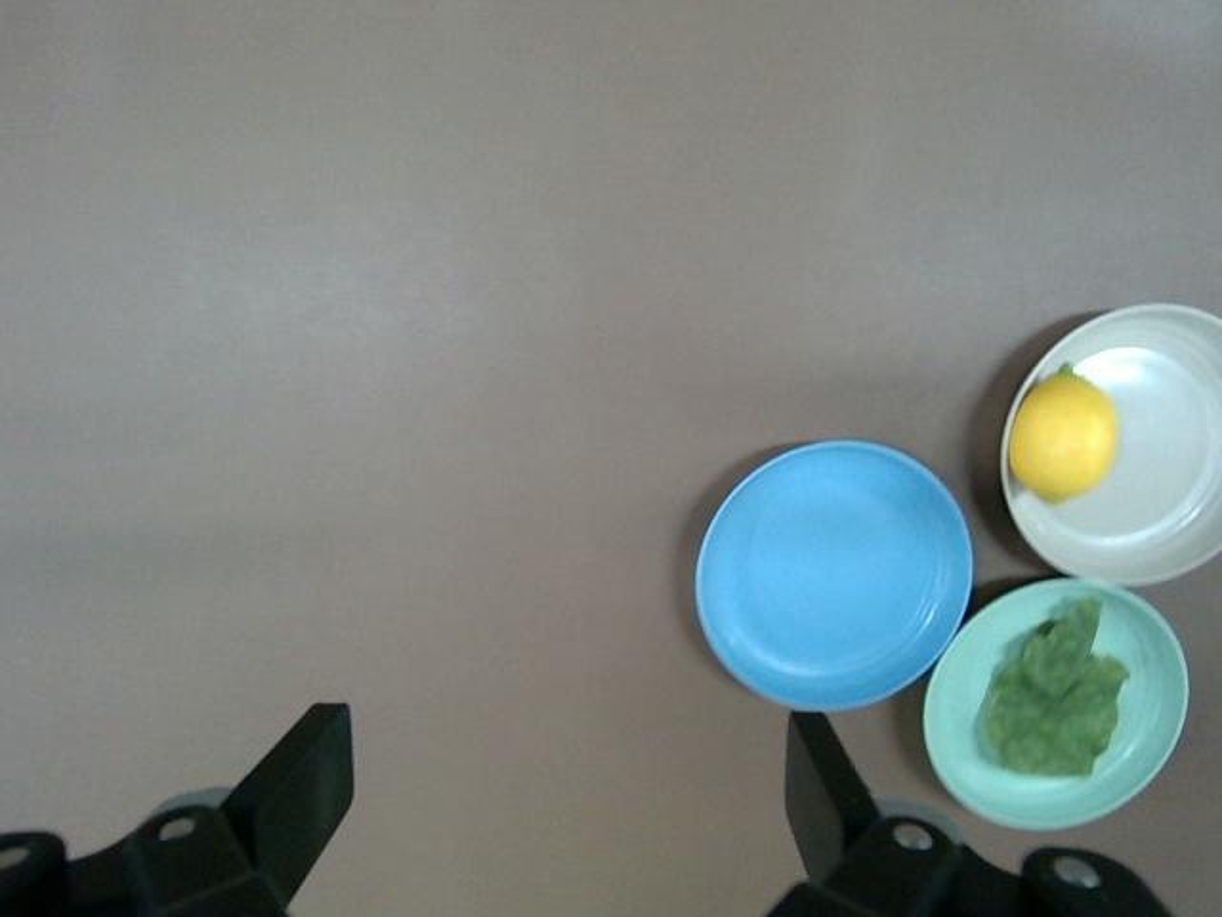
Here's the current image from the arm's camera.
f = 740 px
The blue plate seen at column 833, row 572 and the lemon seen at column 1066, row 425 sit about 18.2 cm from each other.
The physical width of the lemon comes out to 6.9 cm.
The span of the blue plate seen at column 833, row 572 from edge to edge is 19.5 cm.
